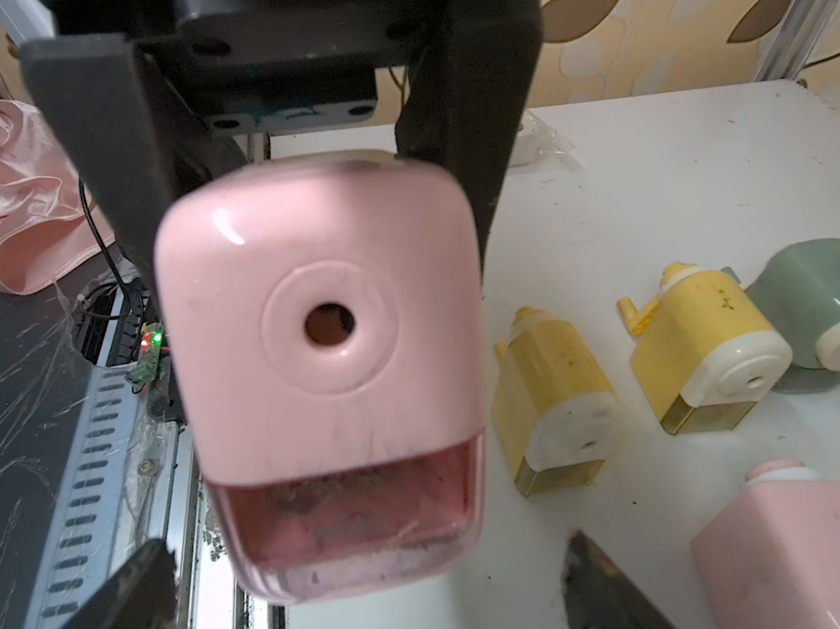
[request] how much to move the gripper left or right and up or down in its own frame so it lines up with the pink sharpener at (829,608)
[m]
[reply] 0.183 m right, 0.104 m down
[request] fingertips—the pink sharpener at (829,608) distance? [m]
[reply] 0.219 m
